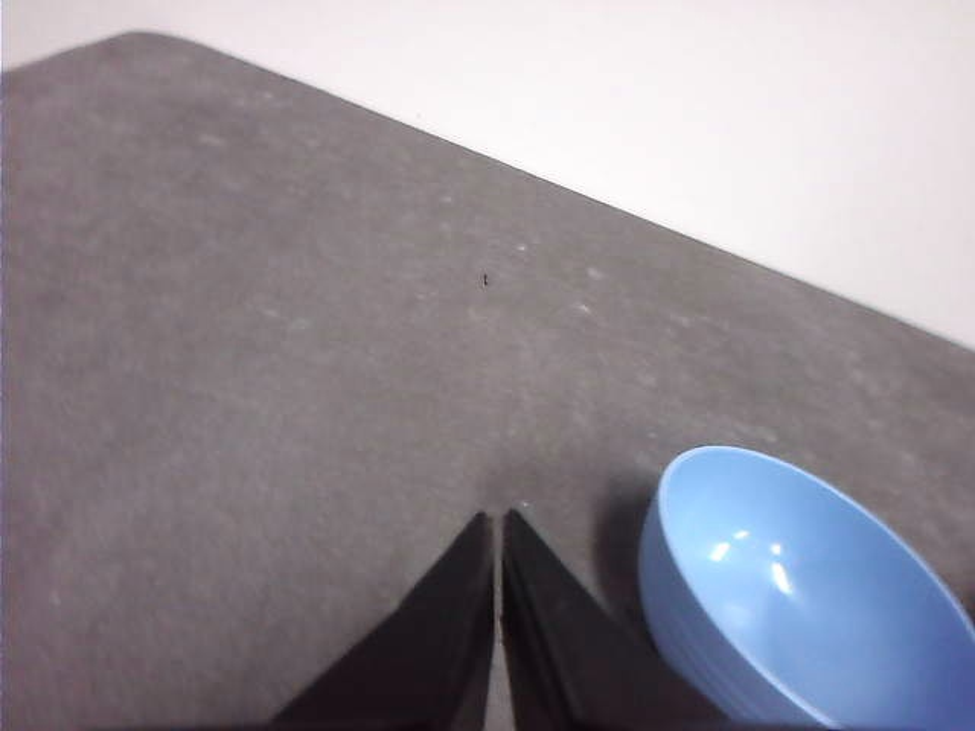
In this image, the depth of the blue bowl at (802, 593) is roughly 30.8 cm.
Along its own axes, the gripper should go toward the blue bowl at (802, 593) by 13.3 cm right and 13.1 cm down.
